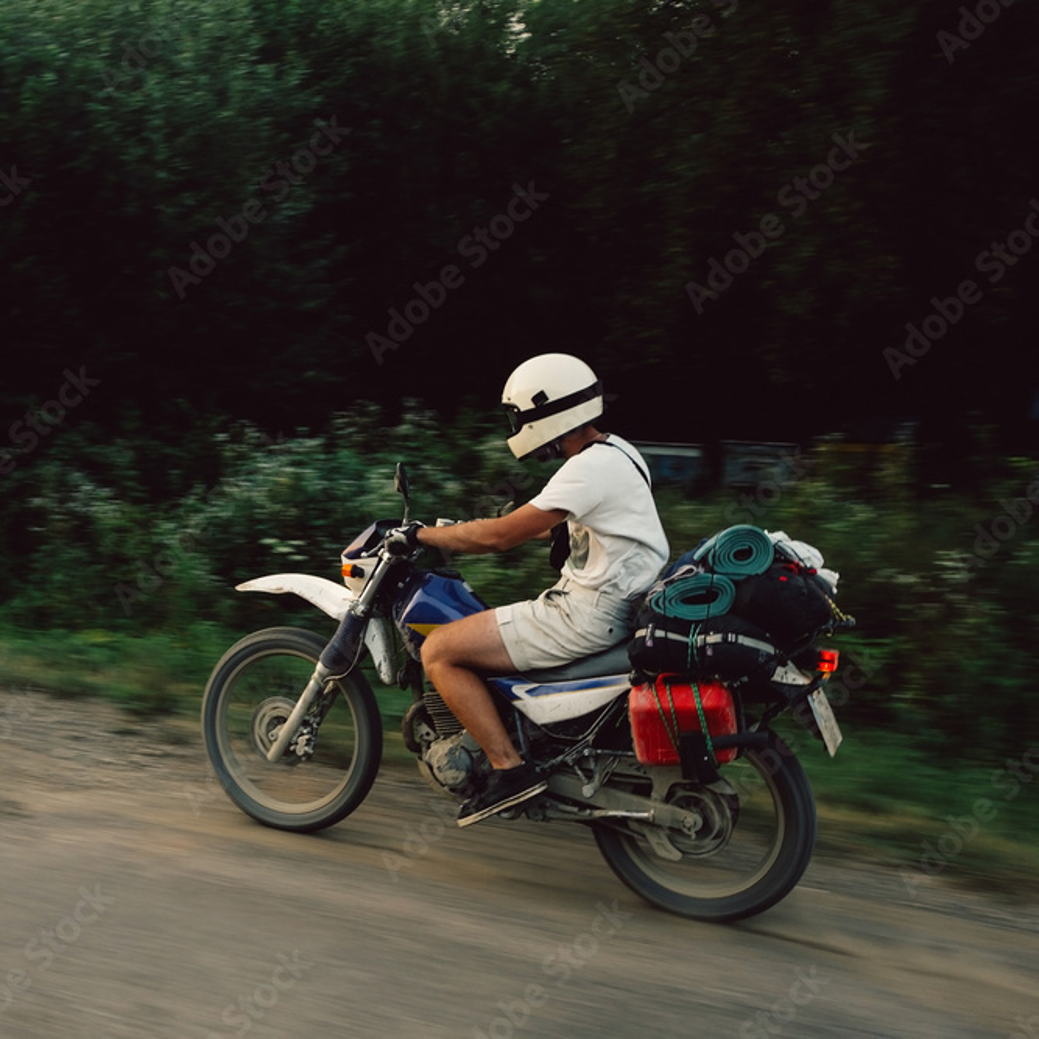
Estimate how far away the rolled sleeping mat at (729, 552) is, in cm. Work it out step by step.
Edge pixels: (694, 553), (774, 553)
True span ≈ 27.0 cm
Apparent span = 774 - 694 = 80 px
Focal length ≈ 1380 px
Depth = focal length * true span / apparent span = 1380 * 27.0 / 80 = 465.8 cm
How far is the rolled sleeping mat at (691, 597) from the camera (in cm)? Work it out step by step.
Edge pixels: (648, 597), (734, 597)
True span ≈ 28.8 cm
Apparent span = 734 - 648 = 86 px
Depth = focal length * true span / apparent span = 1380 * 28.8 / 86 = 462.1 cm
